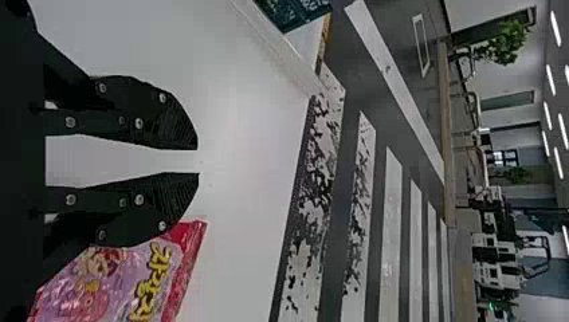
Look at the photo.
point <416, 246> observed depth	12.4 ft
point <544, 108> camera depth	36.1 ft
3D dist point <228, 93> to point <546, 172>	50.3 ft
point <228, 93> camera depth	1.4 ft
point <391, 146>-to-point <460, 273> depth gap	8.2 ft
